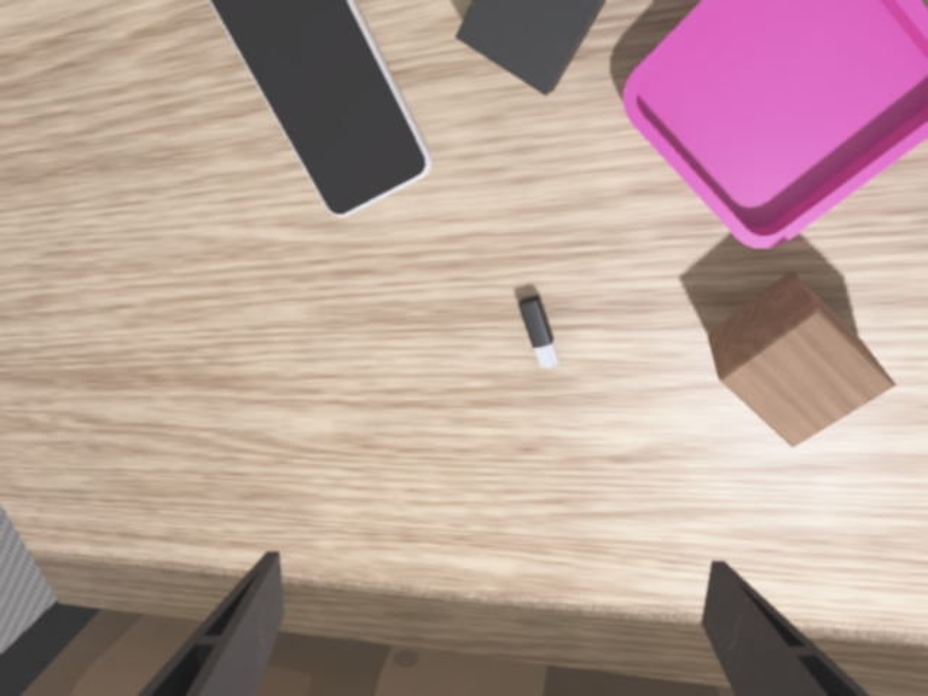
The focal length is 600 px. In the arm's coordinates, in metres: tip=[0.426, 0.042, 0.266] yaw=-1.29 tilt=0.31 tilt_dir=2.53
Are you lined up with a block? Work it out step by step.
Block: at (795, 361)
Where the gripper would land: (581, 244)
Error right in the picture ≈ 0.113 m
Error up in the picture ≈ -0.031 m
Picture right, in the arm's axes = (cos(yaw), sin(yaw)) = (cos(-1.29), sin(-1.29)) = (0.277, -0.961)
Picture up, in the arm's axes = (-sin(yaw), cos(yaw)) = (0.961, 0.277)
Move = error right · picture right + error up · picture up = 0.113 · (0.277, -0.961) + (-0.031) · (0.961, 0.277) = (0.002, -0.117) m
New position = tip + move = (0.426, 0.042) + (0.002, -0.117) = (0.428, -0.075) m
Length of the move = √(0.002² + (-0.117)²) = 0.117 m
Lined up (within 0.02 m)? 0.117 ≥ 0.02, so no
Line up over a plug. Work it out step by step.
Plug: at (538, 329)
Where the gripper would land: (581, 244)
Error right in the picture ≈ -0.020 m
Error up in the picture ≈ -0.054 m
Picture right, in the arm's axes = (cos(yaw), sin(yaw)) = (cos(-1.29), sin(-1.29)) = (0.277, -0.961)
Picture up, in the arm's axes = (-sin(yaw), cos(yaw)) = (0.961, 0.277)
Move = error right · picture right + error up · picture up = -0.020 · (0.277, -0.961) + (-0.054) · (0.961, 0.277) = (-0.057, 0.004) m
New position = tip + move = (0.426, 0.042) + (-0.057, 0.004) = (0.369, 0.046) m
Length of the move = √((-0.057)² + 0.004²) = 0.057 m
Lined up before moving (within 0.02 m)? 0.057 ≥ 0.02, so no
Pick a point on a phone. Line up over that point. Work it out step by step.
Phone: at (329, 96)
Where the gripper would land: (581, 244)
Error right in the picture ≈ -0.152 m
Error up in the picture ≈ 0.075 m
Picture right, in the arm's axes = (cos(yaw), sin(yaw)) = (cos(-1.29), sin(-1.29)) = (0.277, -0.961)
Picture up, in the arm's axes = (-sin(yaw), cos(yaw)) = (0.961, 0.277)
Move = error right · picture right + error up · picture up = -0.152 · (0.277, -0.961) + 0.075 · (0.961, 0.277) = (0.030, 0.167) m
New position = tip + move = (0.426, 0.042) + (0.030, 0.167) = (0.456, 0.209) m
Length of the move = √(0.030² + 0.167²) = 0.170 m
Lined up before moving (within 0.02 m)? 0.170 ≥ 0.02, so no
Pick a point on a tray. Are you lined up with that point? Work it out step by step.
Tray: at (783, 105)
Where the gripper would land: (581, 244)
Error right in the picture ≈ 0.089 m
Error up in the picture ≈ 0.082 m
Picture right, in the arm's axes = (cos(yaw), sin(yaw)) = (cos(-1.29), sin(-1.29)) = (0.277, -0.961)
Picture up, in the arm's axes = (-sin(yaw), cos(yaw)) = (0.961, 0.277)
Move = error right · picture right + error up · picture up = 0.089 · (0.277, -0.961) + 0.082 · (0.961, 0.277) = (0.103, -0.063) m
New position = tip + move = (0.426, 0.042) + (0.103, -0.063) = (0.529, -0.021) m
Length of the move = √(0.103² + (-0.063)²) = 0.121 m
Lined up (within 0.02 m)? 0.121 ≥ 0.02, so no
